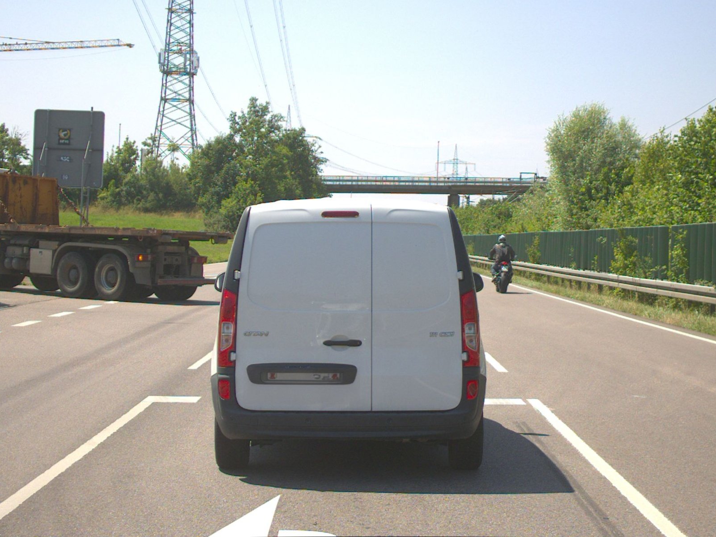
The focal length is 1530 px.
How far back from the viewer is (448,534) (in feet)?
26.1

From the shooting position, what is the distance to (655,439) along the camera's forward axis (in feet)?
38.5

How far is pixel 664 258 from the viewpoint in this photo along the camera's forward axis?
3564 cm

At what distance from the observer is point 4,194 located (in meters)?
39.8

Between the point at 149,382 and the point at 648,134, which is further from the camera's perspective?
the point at 648,134

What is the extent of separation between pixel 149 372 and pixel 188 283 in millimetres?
17871

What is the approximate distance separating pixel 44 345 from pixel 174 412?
805 centimetres

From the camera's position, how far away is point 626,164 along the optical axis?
63.8 m

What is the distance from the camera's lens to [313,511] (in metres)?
8.63

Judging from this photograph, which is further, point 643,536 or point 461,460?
point 461,460

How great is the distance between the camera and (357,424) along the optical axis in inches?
365

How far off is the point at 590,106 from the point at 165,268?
3555 centimetres

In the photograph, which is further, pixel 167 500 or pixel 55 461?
pixel 55 461

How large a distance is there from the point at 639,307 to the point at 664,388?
1862 centimetres

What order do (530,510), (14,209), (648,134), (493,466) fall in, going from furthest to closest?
1. (648,134)
2. (14,209)
3. (493,466)
4. (530,510)

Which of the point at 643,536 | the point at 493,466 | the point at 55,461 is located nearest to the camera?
the point at 643,536

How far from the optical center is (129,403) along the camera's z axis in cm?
1407

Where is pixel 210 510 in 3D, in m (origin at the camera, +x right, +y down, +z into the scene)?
(-0.83, 1.35, 8.59)

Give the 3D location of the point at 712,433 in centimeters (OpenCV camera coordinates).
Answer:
(283, 131, 1220)

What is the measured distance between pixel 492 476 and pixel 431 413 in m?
0.72

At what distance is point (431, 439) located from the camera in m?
9.29

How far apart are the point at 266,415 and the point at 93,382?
7.19m

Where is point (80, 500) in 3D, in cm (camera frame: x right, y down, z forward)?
(-162, 135, 898)
